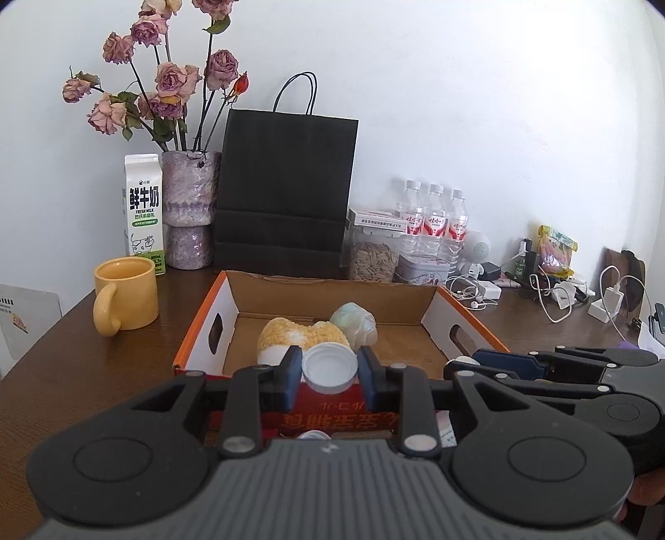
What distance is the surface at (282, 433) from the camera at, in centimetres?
It's roughly 24.3 cm from the lens.
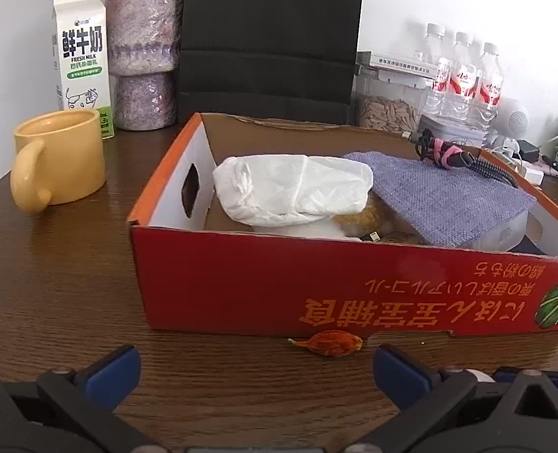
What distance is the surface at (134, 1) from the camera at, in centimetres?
It's roughly 41.5 cm from the lens.
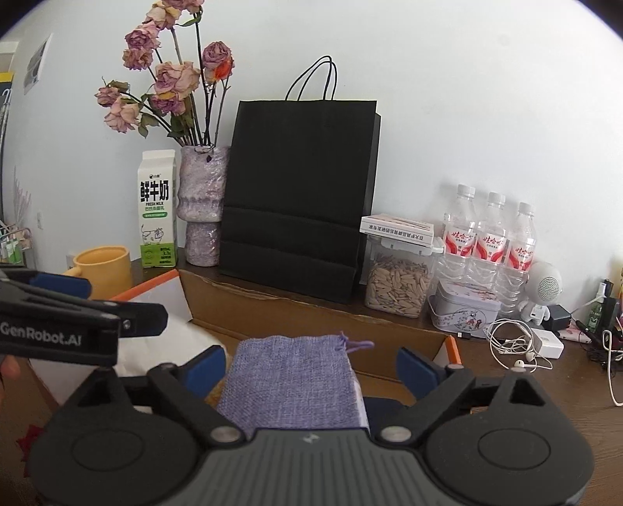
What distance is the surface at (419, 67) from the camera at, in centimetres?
It's roughly 40.5 cm from the lens.
